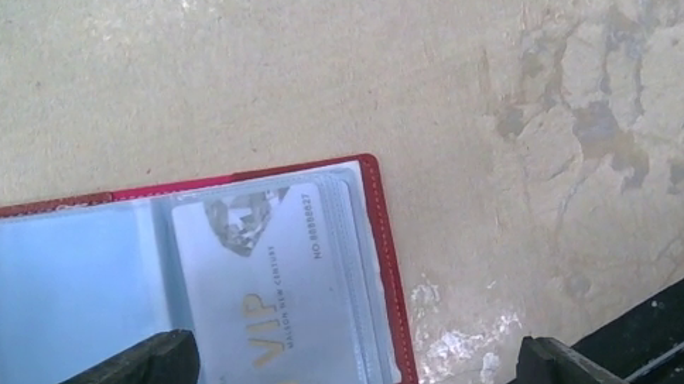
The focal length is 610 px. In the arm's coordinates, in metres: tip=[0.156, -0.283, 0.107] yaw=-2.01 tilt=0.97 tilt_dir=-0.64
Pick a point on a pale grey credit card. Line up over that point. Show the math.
Pale grey credit card: at (267, 294)
Spot straight below the gripper: (303, 334)
Error right in the image ≈ -0.014 m
Error up in the image ≈ 0.015 m
Image right, in the arm's axes = (cos(yaw), sin(yaw)) = (cos(-2.01), sin(-2.01)) = (-0.425, -0.905)
Image up, in the arm's axes = (-sin(yaw), cos(yaw)) = (0.905, -0.425)
Move = error right * image right + error up * image up = -0.014 * (-0.425, -0.905) + 0.015 * (0.905, -0.425) = (0.020, 0.006) m
New position = tip + move = (0.156, -0.283) + (0.020, 0.006) = (0.176, -0.277) m
Distance to move = sqrt(0.020^2 + 0.006^2) = 0.021 m
Lined up before the move (within 0.02 m)? 0.021 >= 0.02, so no
